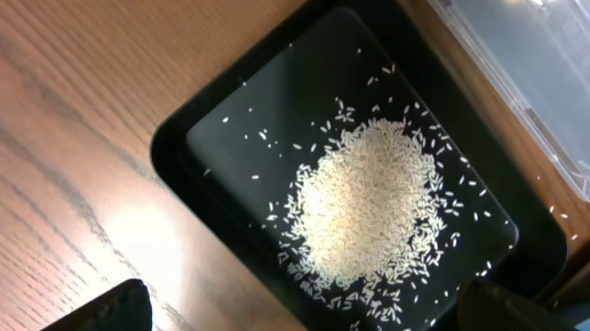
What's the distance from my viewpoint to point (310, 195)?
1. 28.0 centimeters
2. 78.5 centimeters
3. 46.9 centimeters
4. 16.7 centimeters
1. 28.0 centimeters
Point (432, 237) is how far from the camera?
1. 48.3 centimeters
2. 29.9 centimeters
2. 29.9 centimeters
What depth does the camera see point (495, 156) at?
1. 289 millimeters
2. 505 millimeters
1. 289 millimeters
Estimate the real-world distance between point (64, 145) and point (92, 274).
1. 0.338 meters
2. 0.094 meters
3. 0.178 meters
2. 0.094 meters
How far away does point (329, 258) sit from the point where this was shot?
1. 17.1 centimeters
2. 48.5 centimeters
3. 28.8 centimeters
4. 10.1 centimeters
3. 28.8 centimeters
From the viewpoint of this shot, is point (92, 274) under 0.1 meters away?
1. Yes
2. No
2. No
